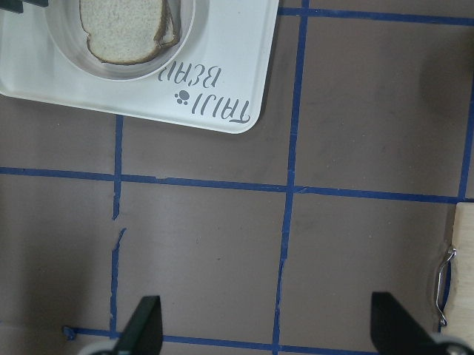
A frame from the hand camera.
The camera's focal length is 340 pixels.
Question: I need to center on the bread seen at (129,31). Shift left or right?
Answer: Left

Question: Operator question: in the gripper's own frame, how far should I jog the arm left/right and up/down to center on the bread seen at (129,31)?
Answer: 15.5 cm left; 21.5 cm up

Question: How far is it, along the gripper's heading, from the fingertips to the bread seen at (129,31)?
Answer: Roughly 31.2 cm

